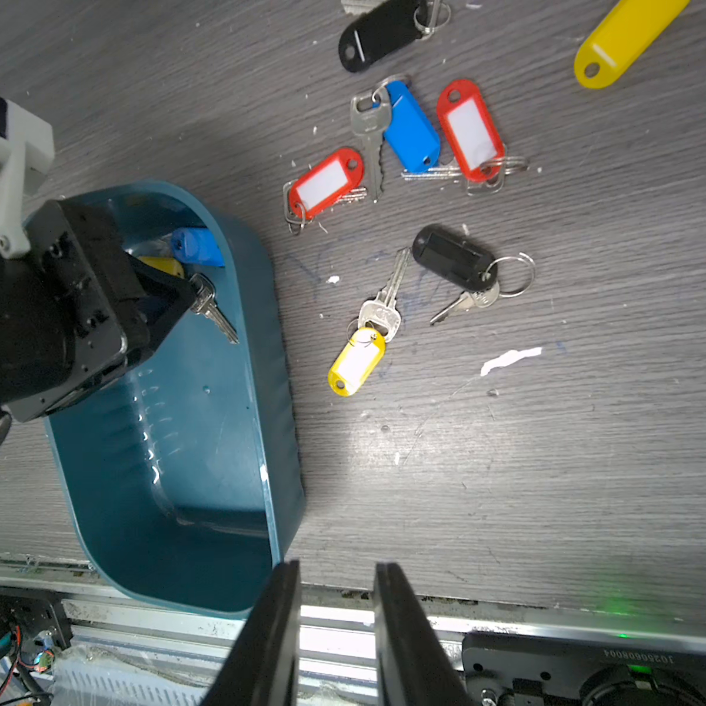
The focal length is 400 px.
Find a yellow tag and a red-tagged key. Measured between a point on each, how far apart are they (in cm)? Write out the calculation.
Yellow tag: at (362, 351), depth ~ 24.8 cm
Red-tagged key: at (460, 109), depth ~ 20.2 cm
Offset in the image plane ~ 12.5 cm
Depth offset = 24.8 - 20.2 = 4.6 cm
Straight-line distance = sqrt(offset in the image plane**2 + depth offset**2) = sqrt(12.5**2 + 4.6**2) = 13.3 cm
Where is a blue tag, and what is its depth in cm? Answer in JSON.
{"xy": [413, 138], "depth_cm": 21.1}
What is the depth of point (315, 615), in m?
0.311
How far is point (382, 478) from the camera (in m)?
0.269
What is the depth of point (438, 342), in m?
0.236
